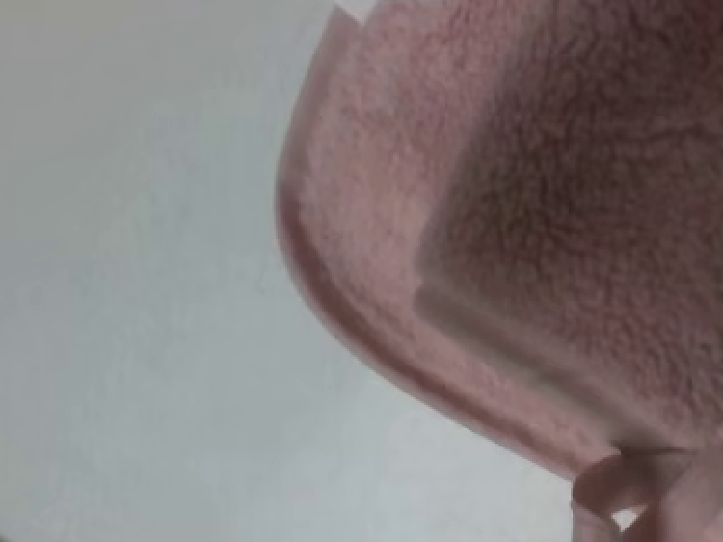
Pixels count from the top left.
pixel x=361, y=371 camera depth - 239 millimeters
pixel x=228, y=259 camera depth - 250 millimeters
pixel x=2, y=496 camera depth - 289 millimeters
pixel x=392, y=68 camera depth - 215 millimeters
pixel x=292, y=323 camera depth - 245 millimeters
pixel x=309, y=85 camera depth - 228 millimeters
